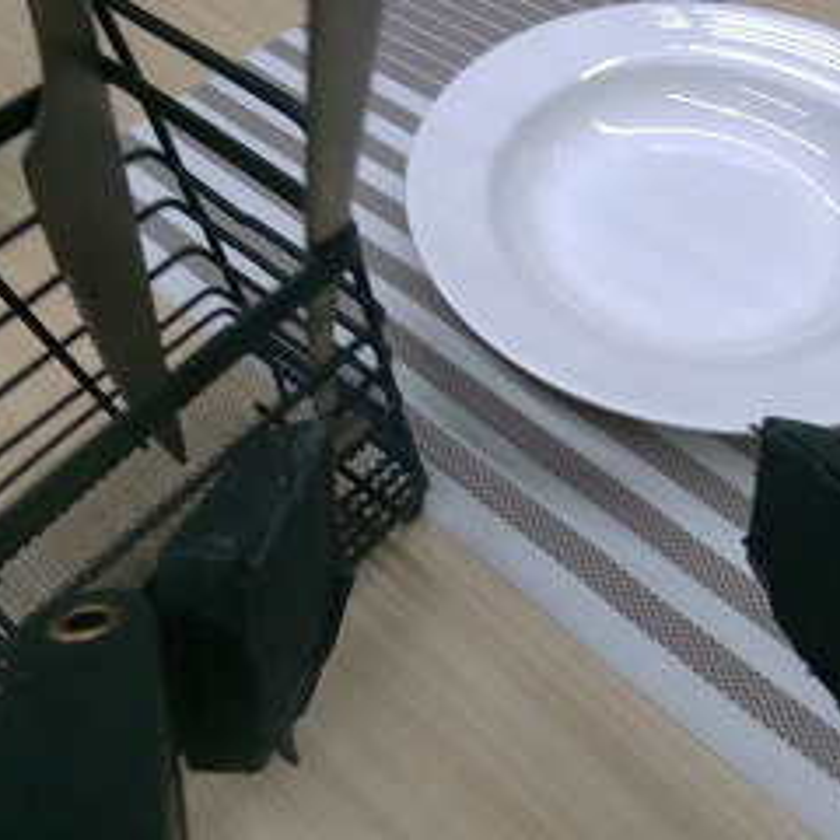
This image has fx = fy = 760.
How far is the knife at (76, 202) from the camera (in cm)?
16.0
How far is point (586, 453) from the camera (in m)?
0.251
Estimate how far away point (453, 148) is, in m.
0.282
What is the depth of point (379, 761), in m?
0.206
